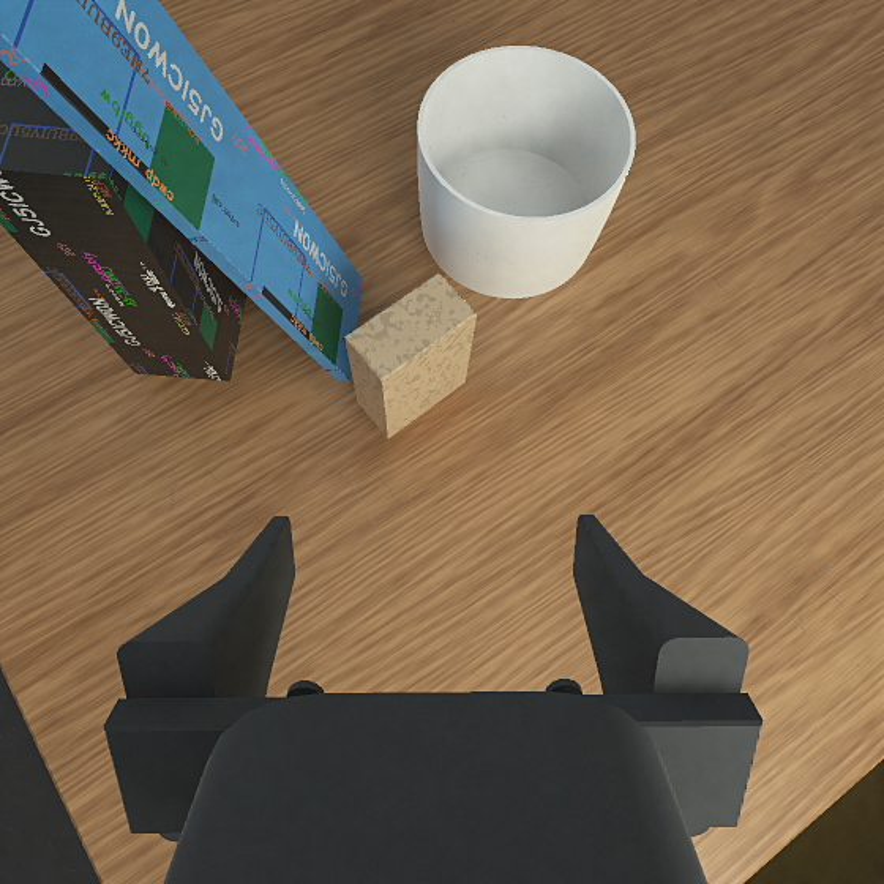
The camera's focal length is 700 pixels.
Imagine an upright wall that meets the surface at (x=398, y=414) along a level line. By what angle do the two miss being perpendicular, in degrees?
90°
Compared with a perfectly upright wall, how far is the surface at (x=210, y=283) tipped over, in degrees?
0°
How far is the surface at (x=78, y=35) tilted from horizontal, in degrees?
70°
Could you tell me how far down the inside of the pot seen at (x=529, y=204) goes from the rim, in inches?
3 in
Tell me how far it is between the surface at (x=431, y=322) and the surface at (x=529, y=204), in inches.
6 in
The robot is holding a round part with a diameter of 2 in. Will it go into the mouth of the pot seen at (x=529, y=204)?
yes
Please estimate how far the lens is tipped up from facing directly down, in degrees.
19°
